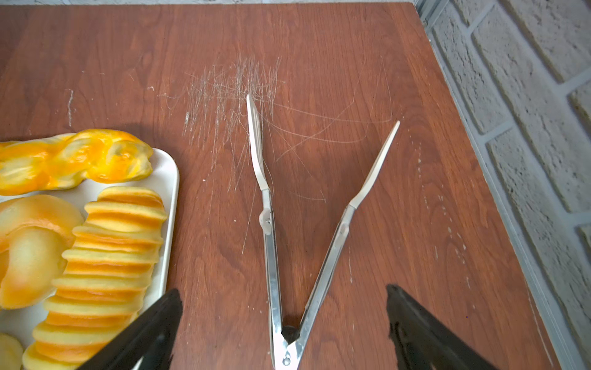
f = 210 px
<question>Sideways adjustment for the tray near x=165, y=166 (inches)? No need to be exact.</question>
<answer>About 5 inches left.</answer>
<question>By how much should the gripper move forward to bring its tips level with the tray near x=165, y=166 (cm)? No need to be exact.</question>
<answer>I'd say 13 centimetres.</answer>
